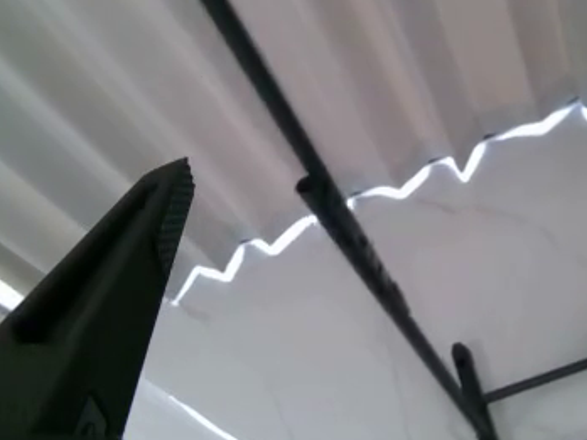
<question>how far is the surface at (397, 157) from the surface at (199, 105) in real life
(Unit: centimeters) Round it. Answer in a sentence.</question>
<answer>In the real scene, the surface at (199, 105) and the surface at (397, 157) are separated by 55 cm, point to point.</answer>
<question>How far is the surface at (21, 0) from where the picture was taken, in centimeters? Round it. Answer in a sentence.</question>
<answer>The camera sees the surface at (21, 0) at a depth of 107 cm.</answer>
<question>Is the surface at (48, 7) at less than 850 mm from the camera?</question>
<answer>No.</answer>
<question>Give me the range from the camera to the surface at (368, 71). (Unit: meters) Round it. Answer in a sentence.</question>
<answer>The surface at (368, 71) has a depth from the camera of 1.27 m.</answer>
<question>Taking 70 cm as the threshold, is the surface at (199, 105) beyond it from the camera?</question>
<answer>Yes.</answer>
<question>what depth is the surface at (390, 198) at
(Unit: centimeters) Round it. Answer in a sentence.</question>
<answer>The camera sees the surface at (390, 198) at a depth of 154 cm.</answer>
